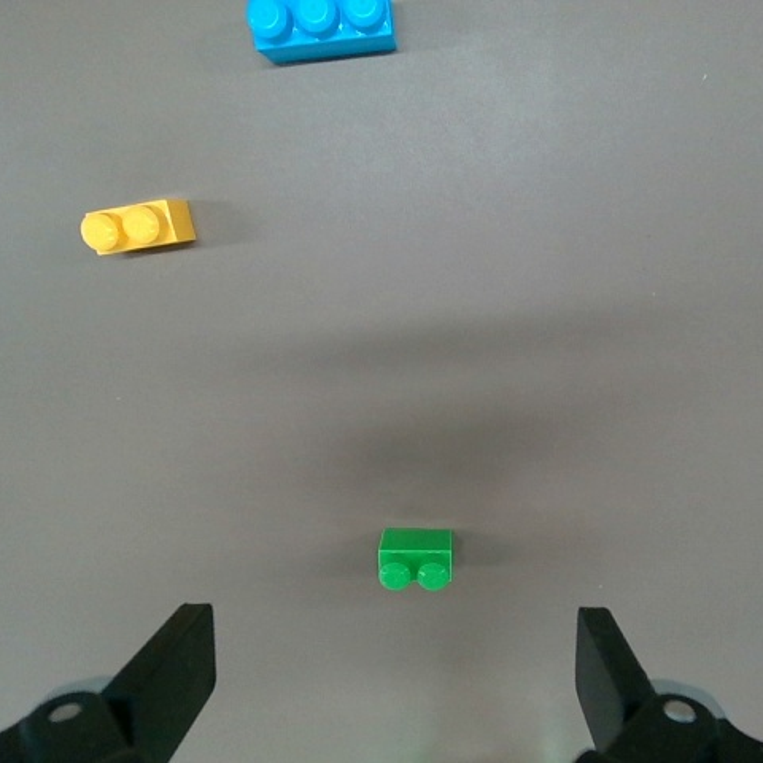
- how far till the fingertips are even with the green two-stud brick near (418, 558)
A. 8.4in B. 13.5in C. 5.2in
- B.
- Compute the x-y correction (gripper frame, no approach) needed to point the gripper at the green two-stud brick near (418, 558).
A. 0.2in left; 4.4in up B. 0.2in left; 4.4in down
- B.
